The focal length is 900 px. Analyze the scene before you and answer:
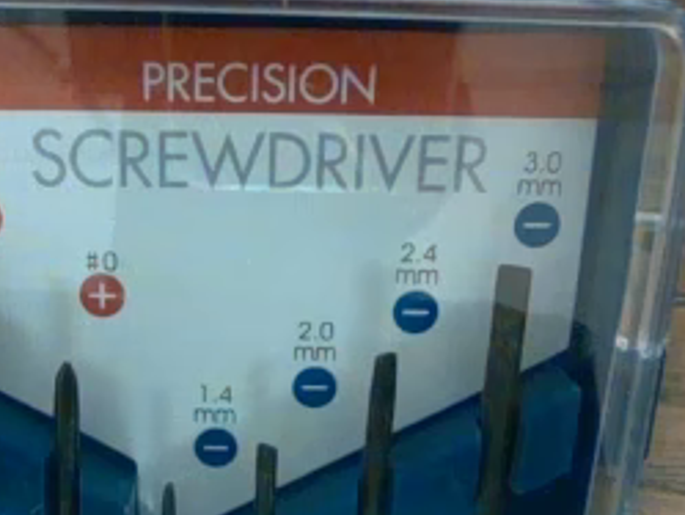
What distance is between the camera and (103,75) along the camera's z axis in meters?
0.075

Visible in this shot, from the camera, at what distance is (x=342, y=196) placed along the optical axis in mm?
80

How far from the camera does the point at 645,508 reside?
9.6 cm

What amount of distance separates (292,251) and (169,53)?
0.066 ft

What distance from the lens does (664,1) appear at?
0.277 feet

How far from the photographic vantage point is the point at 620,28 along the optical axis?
8.4 centimetres

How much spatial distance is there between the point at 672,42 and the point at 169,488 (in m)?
0.061

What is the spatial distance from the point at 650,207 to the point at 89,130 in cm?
5.2

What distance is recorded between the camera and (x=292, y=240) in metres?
0.080

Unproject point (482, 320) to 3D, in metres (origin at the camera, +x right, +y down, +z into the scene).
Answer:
(0.012, 0.006, 0.083)

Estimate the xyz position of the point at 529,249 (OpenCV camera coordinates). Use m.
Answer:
(0.017, -0.001, 0.084)

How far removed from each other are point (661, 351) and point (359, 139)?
0.038 m

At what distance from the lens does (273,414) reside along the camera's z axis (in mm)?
81

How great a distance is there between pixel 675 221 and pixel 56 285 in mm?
58

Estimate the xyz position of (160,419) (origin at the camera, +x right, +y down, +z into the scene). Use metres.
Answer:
(-0.017, 0.015, 0.080)

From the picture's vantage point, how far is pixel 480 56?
8.0 cm

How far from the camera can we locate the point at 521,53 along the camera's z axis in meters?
0.081
